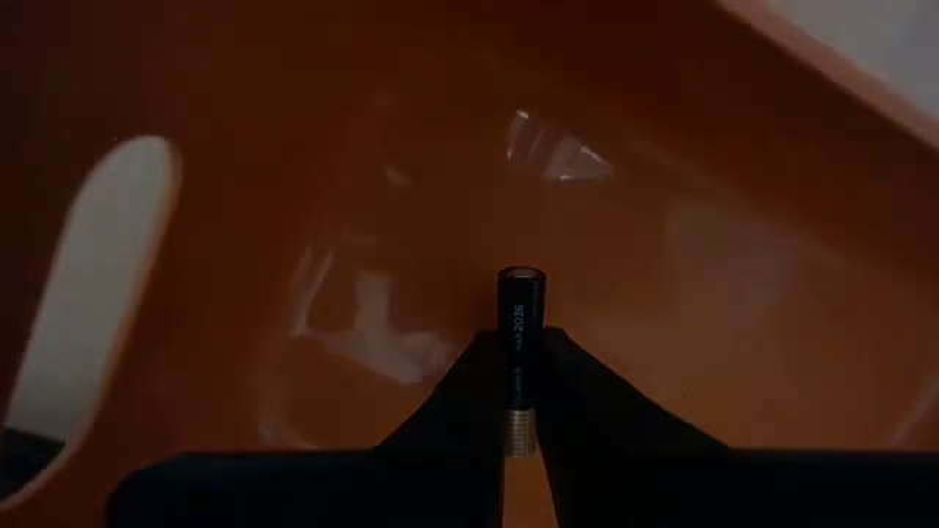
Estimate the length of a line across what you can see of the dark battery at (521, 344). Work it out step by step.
Physical size: about 4.0 cm
Opposite edges: (521, 267), (521, 458)
Size in the image = 458 - 267 = 191 px
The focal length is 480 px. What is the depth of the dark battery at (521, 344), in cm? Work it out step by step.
Distance from the camera = focal length * physical size / size in the image = 480 * 4.0 / 191 = 10.1 cm
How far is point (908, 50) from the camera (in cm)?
11.1
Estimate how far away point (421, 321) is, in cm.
12.0
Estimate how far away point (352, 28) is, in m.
0.10
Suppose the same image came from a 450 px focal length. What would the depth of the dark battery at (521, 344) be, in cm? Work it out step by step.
Distance from the camera = focal length * physical size / size in the image = 450 * 4.0 / 191 = 9.4 cm
